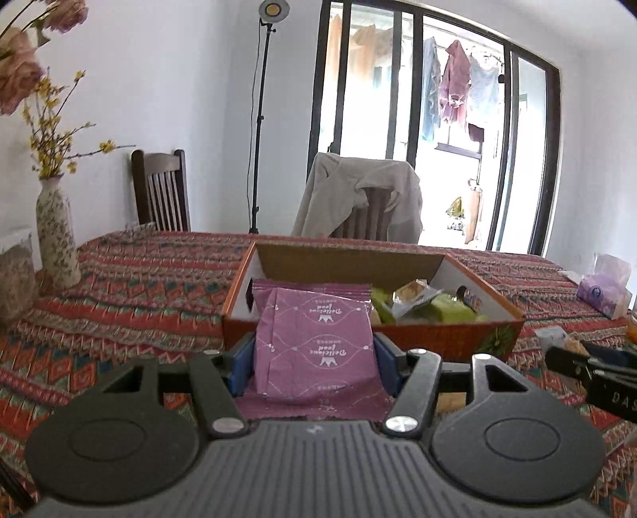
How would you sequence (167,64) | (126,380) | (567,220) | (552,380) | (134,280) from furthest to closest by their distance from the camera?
(567,220) > (167,64) > (134,280) > (552,380) > (126,380)

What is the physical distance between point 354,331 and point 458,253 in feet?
2.384

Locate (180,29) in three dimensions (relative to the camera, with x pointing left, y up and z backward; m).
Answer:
(0.553, 0.953, -0.821)

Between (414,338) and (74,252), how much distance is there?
0.543 metres

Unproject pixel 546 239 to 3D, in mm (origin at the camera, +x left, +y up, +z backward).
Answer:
(-2295, 261, -2323)

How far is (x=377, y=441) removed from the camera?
0.176 feet

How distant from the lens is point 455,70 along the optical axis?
2.268m

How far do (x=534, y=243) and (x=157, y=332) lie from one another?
3.150 metres

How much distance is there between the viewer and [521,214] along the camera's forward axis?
7.856ft

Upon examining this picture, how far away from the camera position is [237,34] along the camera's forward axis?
1531 millimetres

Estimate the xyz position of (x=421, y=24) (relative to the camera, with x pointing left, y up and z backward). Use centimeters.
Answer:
(-81.8, 189.9, -165.7)

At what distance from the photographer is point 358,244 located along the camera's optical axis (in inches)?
29.54

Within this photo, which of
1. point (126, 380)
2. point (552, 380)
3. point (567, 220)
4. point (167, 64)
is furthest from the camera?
point (567, 220)

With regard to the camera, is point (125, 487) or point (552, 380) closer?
point (125, 487)

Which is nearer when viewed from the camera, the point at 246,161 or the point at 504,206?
the point at 246,161

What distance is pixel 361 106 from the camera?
198.6cm

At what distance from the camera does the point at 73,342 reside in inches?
10.58

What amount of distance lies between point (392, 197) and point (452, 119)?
2.596m

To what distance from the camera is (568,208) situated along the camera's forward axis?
6.872ft

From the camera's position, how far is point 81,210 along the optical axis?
556mm

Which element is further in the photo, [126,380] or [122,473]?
[126,380]

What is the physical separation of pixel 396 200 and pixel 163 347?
116.6 centimetres

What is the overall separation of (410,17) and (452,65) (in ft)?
2.803
